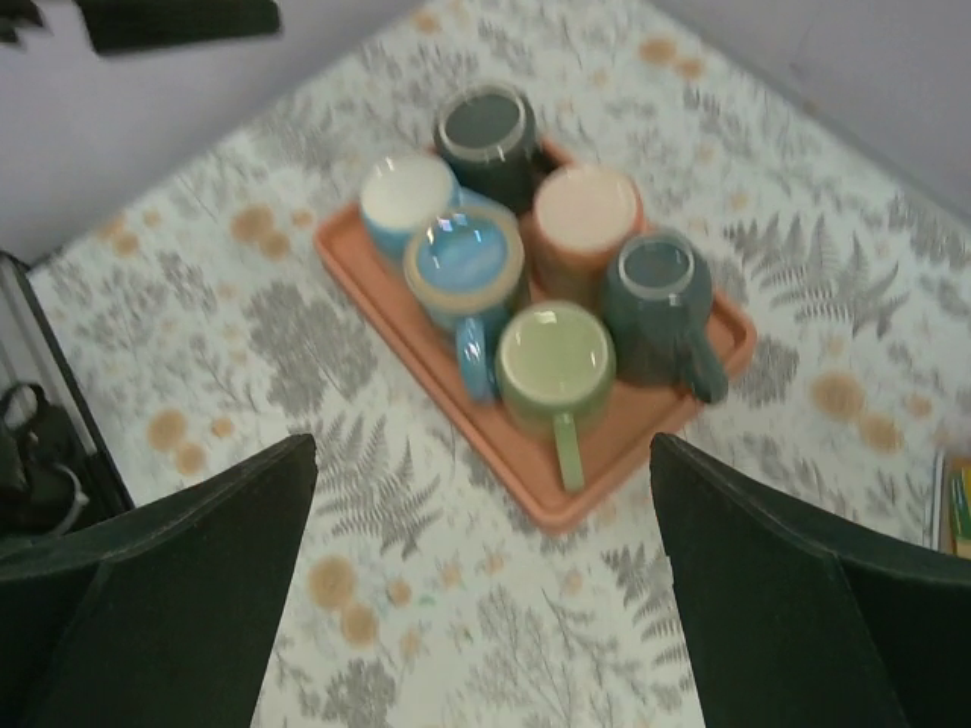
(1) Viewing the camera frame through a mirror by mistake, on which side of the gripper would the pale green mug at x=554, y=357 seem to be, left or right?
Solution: left
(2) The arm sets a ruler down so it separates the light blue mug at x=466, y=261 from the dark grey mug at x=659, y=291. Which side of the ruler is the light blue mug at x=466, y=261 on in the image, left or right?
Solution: left
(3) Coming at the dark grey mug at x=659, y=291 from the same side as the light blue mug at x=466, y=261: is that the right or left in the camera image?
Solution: left
